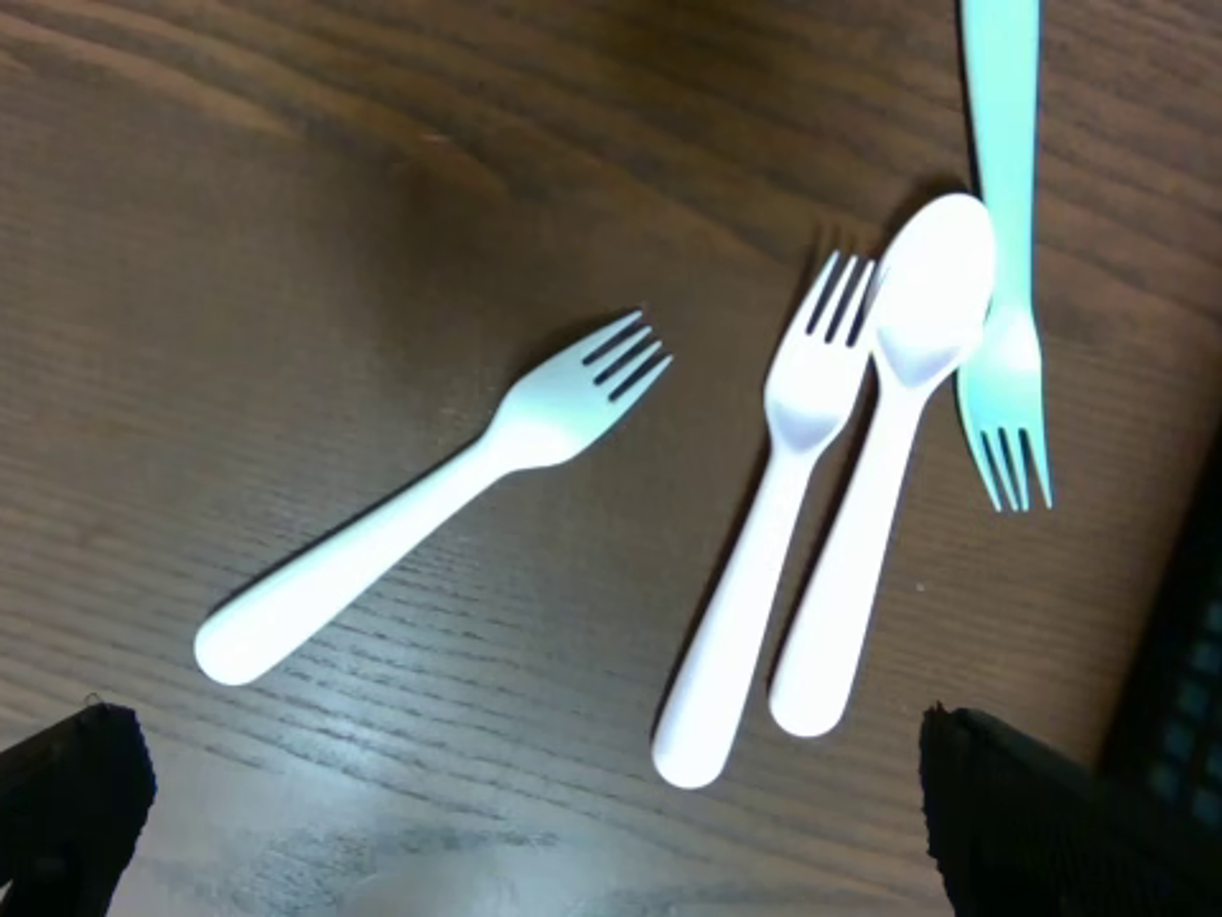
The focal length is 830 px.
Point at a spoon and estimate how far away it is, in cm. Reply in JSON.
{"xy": [935, 284], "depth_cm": 23.1}
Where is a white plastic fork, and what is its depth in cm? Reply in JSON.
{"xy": [815, 373], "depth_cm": 23.7}
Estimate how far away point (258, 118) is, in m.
0.225
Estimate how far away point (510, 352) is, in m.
0.235
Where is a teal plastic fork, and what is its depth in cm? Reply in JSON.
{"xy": [996, 383], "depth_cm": 23.9}
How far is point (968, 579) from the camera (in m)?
0.249
